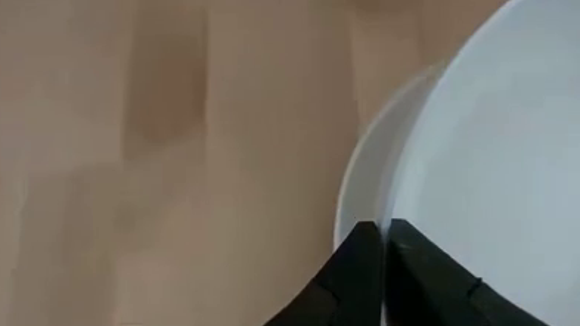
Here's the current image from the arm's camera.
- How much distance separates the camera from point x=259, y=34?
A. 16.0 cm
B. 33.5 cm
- B
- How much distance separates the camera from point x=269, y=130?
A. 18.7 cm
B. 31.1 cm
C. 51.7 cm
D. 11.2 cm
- B
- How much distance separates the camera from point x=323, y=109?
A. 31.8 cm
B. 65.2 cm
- A
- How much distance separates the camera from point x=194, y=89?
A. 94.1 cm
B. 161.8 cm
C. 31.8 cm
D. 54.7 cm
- C
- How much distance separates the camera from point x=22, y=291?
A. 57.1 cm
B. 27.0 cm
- B
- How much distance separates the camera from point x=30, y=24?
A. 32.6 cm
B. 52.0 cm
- A
